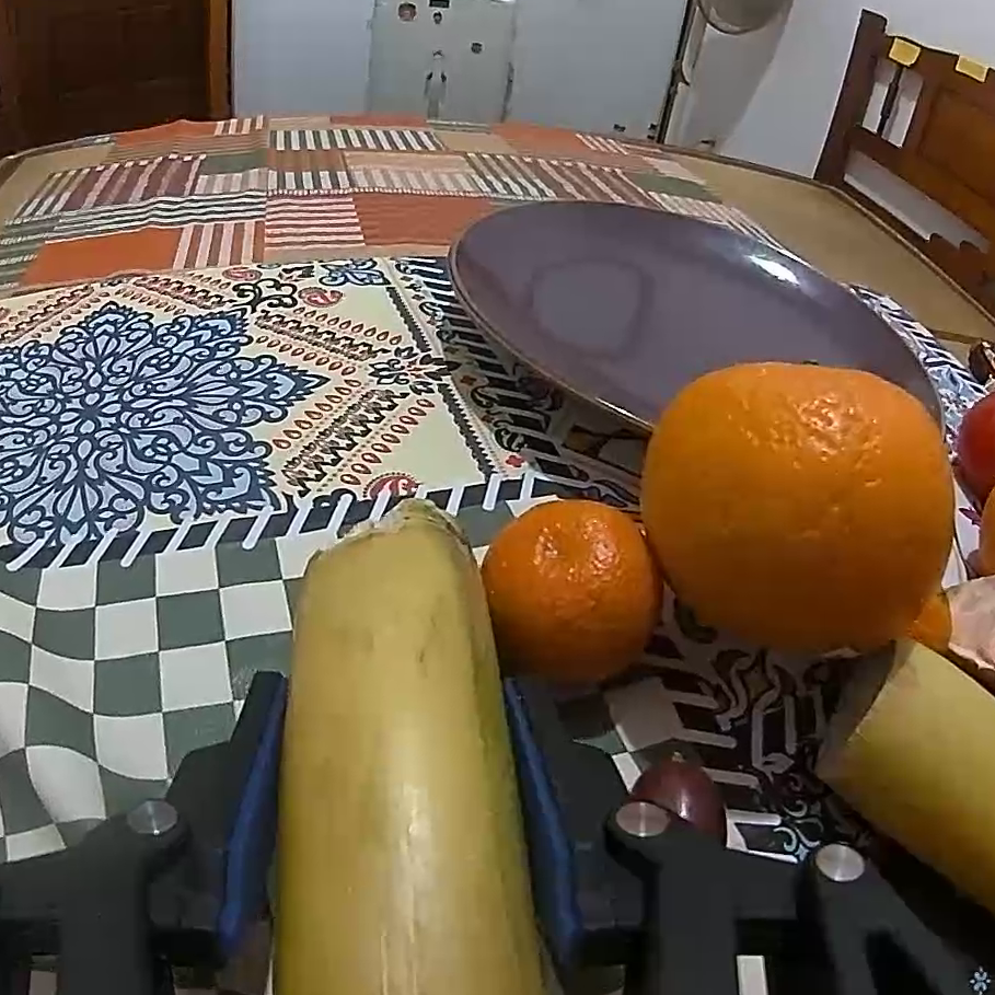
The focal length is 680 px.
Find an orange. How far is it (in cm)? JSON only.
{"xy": [571, 578], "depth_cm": 12.1}
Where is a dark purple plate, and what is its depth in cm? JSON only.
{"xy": [620, 307], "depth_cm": 24.0}
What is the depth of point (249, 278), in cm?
25.7
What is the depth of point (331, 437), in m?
0.190
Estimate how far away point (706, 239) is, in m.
0.276
